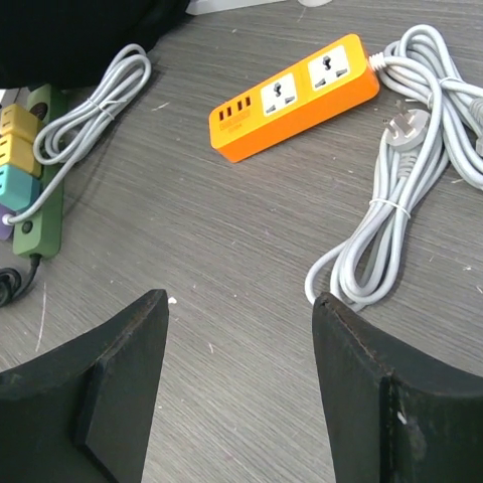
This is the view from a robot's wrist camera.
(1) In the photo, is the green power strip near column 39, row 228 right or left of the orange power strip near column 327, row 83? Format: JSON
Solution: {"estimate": "left"}
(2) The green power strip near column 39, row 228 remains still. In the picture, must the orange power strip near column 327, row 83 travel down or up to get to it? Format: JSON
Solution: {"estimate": "down"}
